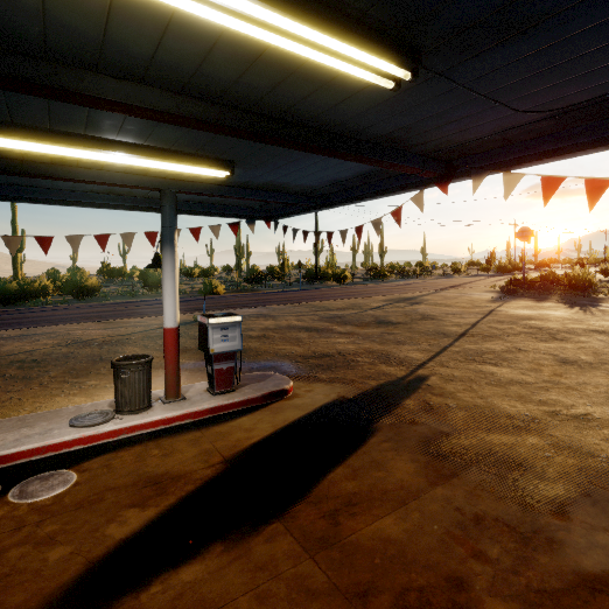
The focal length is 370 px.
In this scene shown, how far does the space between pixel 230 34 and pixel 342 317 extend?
14.4 meters

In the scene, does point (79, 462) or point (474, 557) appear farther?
point (79, 462)

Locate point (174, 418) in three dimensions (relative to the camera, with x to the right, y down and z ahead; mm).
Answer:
(-2190, 1913, 6683)

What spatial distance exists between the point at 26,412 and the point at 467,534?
7.63 meters

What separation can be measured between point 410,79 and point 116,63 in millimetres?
2291

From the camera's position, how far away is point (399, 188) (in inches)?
247

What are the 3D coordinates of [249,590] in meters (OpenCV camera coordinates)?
(-0.45, 2.40, 3.35)

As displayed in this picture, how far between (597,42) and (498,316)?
1521 centimetres

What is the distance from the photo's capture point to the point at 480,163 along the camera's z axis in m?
5.03

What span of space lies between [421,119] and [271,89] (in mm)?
1700

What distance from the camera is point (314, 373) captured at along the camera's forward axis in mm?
9525

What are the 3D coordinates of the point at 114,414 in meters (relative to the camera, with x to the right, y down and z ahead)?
(-3.15, 1.82, 6.63)

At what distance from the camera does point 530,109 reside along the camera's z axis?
3551 mm

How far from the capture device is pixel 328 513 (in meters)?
4.37

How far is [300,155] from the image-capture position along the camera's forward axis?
17.4 ft

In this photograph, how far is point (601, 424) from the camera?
617cm

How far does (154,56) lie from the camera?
280cm

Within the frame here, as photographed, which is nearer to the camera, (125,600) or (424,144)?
(125,600)

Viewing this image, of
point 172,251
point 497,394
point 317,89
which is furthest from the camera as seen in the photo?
point 497,394

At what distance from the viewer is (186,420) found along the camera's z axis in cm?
679

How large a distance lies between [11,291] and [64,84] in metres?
24.7

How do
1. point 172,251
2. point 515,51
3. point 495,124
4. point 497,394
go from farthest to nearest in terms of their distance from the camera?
point 497,394 > point 172,251 > point 495,124 > point 515,51
